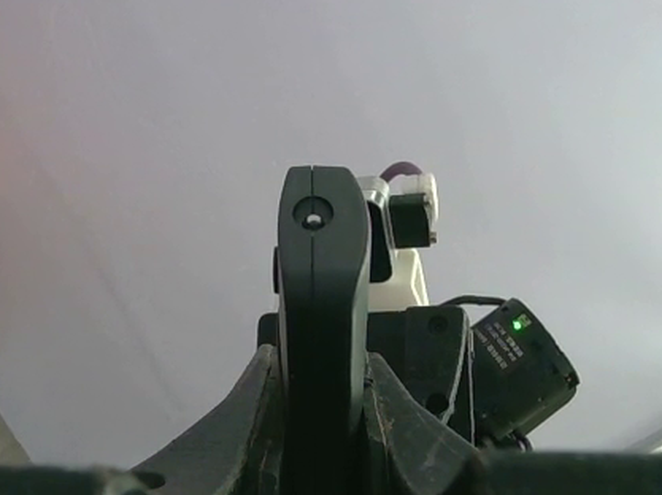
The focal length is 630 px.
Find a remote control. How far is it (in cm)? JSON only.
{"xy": [323, 299], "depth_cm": 9.1}
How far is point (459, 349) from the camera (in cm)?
22.6
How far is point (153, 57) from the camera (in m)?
0.661
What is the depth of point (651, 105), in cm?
76.7
